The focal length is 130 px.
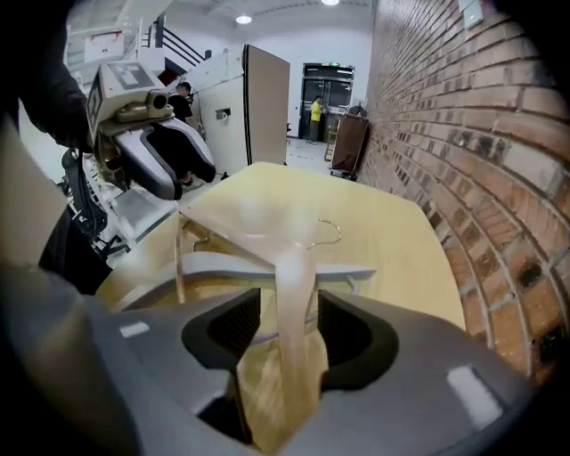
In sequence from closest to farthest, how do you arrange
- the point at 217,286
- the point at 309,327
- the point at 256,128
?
1. the point at 309,327
2. the point at 217,286
3. the point at 256,128

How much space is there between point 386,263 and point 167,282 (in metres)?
0.311

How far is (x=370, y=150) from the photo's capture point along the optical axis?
1.263m

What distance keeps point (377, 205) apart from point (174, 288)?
0.429 m

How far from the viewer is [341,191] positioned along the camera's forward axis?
338 mm

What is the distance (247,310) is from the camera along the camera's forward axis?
75mm

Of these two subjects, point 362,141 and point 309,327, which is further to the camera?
point 362,141

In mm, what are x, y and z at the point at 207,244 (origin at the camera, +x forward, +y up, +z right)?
(190, -29, -126)

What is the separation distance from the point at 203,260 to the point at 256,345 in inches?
4.66

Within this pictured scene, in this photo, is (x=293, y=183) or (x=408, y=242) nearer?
(x=408, y=242)

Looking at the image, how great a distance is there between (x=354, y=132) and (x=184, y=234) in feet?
7.234

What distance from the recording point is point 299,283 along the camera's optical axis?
142 mm

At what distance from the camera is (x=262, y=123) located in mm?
1517

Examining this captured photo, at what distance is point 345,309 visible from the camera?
0.206 ft

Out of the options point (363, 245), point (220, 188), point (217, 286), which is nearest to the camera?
point (217, 286)

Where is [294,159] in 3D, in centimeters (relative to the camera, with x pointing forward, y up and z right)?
(280.3, 145.1, 13.1)

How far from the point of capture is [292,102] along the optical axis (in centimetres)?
355.7

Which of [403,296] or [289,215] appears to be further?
[289,215]

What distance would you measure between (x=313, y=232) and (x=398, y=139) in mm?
881

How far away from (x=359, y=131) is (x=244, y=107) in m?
1.522

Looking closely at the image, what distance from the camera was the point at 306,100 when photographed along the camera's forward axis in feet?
11.390

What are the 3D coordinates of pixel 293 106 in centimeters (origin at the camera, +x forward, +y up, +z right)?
(362.3, 395.3, 16.7)

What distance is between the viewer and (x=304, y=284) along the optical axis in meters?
0.143
